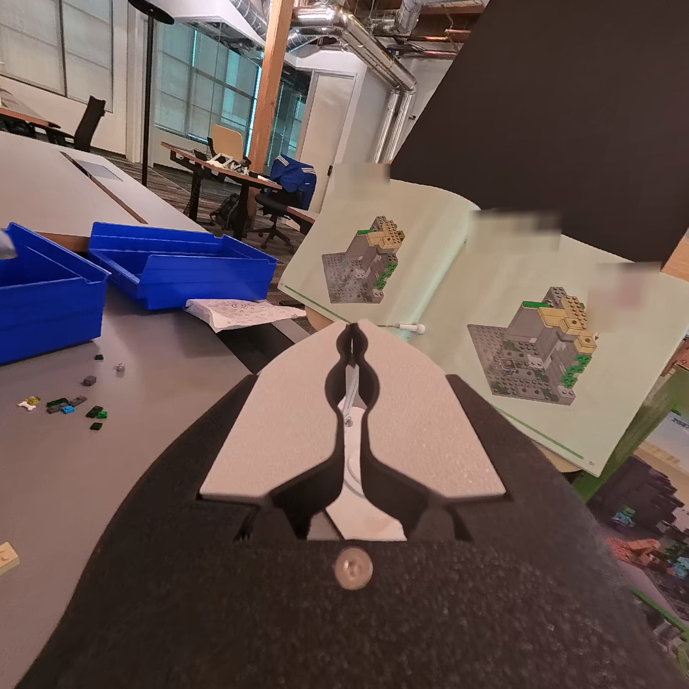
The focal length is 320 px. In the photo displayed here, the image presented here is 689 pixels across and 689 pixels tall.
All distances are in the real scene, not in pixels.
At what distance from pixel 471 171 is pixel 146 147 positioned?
15.263ft

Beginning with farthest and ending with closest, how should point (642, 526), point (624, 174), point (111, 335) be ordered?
1. point (111, 335)
2. point (642, 526)
3. point (624, 174)

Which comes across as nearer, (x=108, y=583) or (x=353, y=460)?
(x=108, y=583)

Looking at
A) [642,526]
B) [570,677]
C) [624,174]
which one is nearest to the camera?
[570,677]

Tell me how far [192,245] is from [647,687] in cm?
88.6

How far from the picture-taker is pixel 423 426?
0.078 m

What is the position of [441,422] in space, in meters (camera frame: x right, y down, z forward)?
(0.024, 0.019, 0.079)

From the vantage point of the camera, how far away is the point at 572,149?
300mm

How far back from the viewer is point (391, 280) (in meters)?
0.335

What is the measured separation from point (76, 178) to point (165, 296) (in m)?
0.810

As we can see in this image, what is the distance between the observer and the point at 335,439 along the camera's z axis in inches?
2.97

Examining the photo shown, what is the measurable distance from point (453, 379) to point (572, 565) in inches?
1.94

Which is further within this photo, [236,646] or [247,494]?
[247,494]

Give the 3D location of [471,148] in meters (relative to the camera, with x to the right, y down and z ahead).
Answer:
(0.137, -0.210, 0.339)

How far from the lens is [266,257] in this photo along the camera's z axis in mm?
753

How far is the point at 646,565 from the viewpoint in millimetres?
304

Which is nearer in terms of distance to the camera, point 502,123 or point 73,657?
point 73,657

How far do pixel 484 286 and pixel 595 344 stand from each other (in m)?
0.105

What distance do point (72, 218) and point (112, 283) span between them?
0.746 ft

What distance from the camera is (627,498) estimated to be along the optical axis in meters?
0.310

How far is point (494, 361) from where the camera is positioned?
0.291 m

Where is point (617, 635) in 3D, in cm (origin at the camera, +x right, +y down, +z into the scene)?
(3.9, 4.2, 4.5)

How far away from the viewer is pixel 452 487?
65mm
